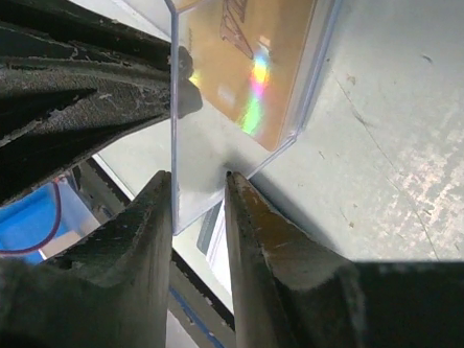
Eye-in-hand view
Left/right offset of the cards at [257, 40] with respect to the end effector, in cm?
1.8 cm right.

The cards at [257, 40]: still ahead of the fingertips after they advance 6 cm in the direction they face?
No.

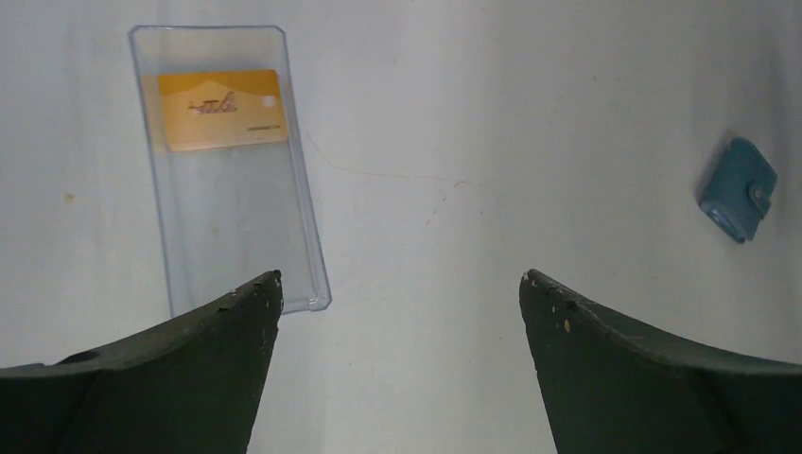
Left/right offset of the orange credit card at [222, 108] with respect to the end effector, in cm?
13.9 cm left.

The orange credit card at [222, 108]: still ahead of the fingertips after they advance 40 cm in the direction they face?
No.

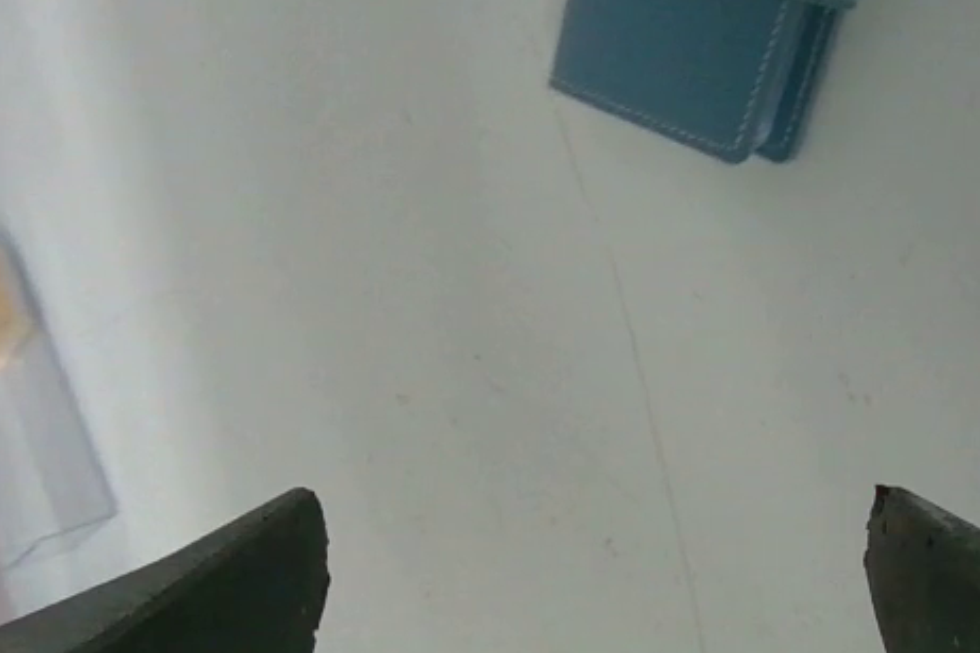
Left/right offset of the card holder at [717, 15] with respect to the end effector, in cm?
3.0 cm right.

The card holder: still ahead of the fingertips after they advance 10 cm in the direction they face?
Yes.

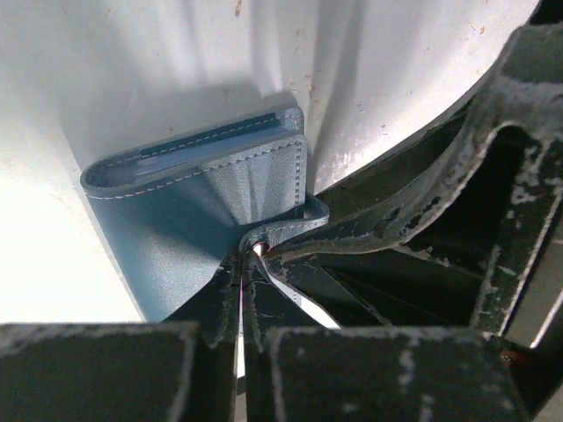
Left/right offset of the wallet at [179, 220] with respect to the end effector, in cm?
2.2 cm left.

